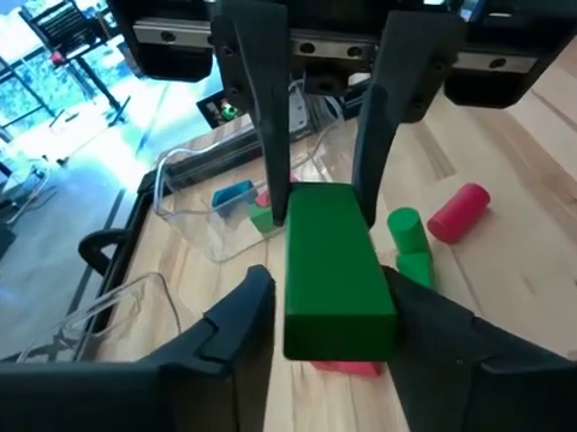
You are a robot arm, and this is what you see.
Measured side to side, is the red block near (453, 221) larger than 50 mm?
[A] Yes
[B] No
[B] No
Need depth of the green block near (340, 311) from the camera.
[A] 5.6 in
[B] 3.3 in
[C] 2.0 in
[B] 3.3 in
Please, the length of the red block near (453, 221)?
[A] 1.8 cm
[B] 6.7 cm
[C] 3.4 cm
[B] 6.7 cm
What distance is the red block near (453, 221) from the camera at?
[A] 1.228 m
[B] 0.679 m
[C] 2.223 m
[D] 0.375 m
[D] 0.375 m
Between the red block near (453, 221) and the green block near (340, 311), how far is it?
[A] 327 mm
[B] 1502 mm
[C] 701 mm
[A] 327 mm
